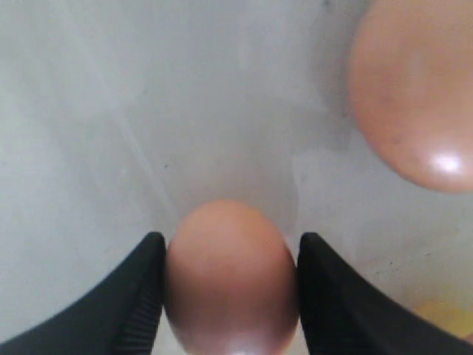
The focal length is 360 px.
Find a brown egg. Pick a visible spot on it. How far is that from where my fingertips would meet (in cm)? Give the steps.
Where the fingertips would meet: at (233, 258), depth ≈ 12.0 cm
Brown egg: at (230, 305), depth ≈ 9.8 cm
Ahead = object depth − fingertip depth = 9.8 − 12.0 = -2.2 cm
Right of the fingertips ≈ -0.1 cm
Down from the fingertips ≈ 0.7 cm
Total distance = √(ahead² + right² + down²) = √((-2.2)² + (-0.1)² + 0.7²) = 2.3 cm
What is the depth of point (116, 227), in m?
0.13
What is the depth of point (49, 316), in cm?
14.3
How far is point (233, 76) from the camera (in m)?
0.12
